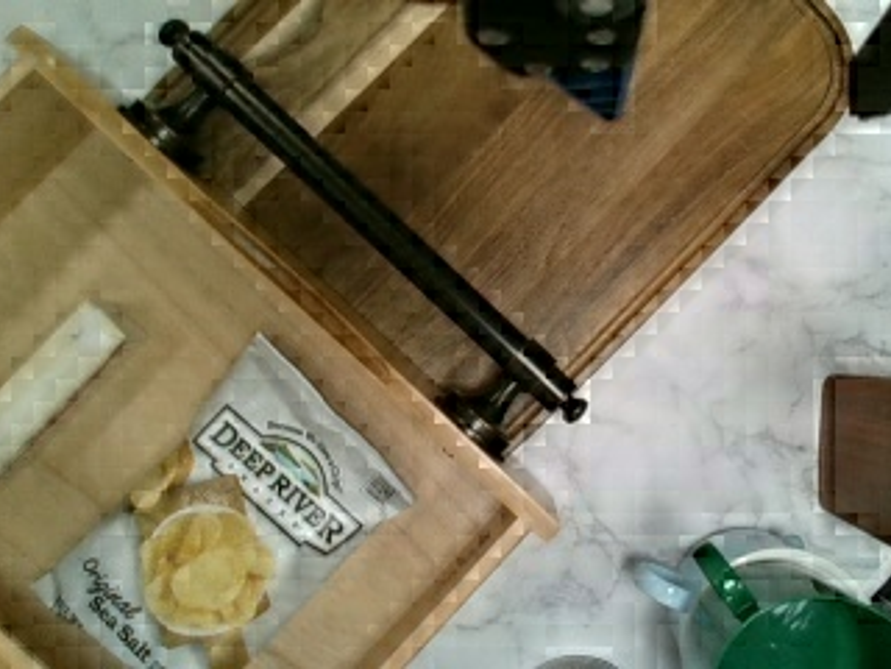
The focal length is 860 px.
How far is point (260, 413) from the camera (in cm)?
48.3
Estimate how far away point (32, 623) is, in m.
0.466
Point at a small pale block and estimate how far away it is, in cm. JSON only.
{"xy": [37, 400], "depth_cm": 45.9}
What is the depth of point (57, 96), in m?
0.443
